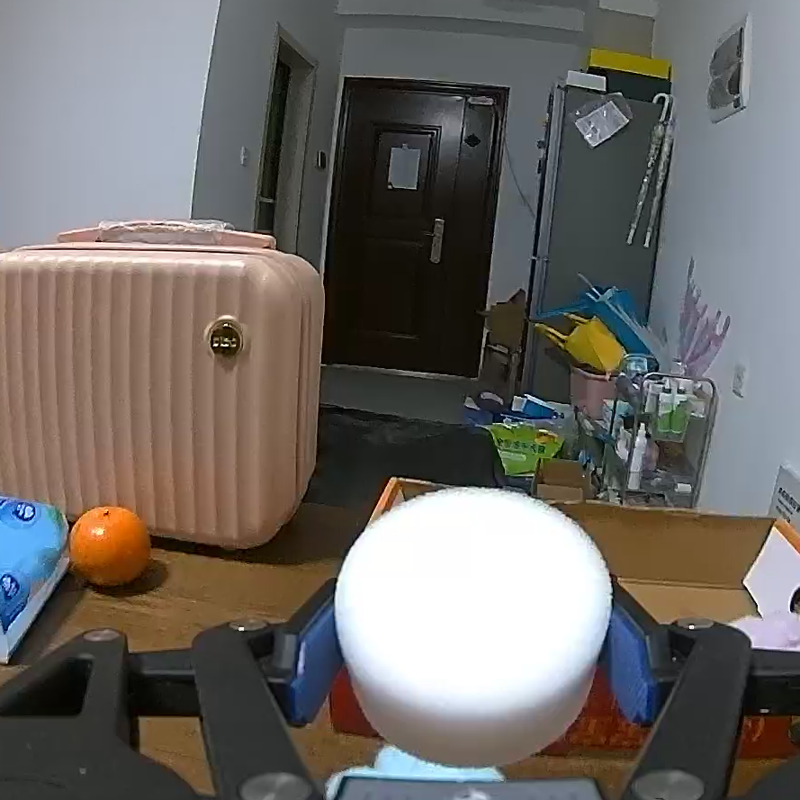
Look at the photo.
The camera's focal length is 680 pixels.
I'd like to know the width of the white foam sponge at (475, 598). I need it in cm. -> 5.1cm, roughly.
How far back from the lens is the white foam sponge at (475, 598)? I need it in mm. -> Somewhere near 122mm.
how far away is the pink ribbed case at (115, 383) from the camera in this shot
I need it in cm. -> I'd estimate 46.4cm.
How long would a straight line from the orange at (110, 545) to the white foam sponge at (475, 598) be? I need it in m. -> Approximately 0.402m.
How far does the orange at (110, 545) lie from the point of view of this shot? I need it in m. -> Approximately 0.425m.
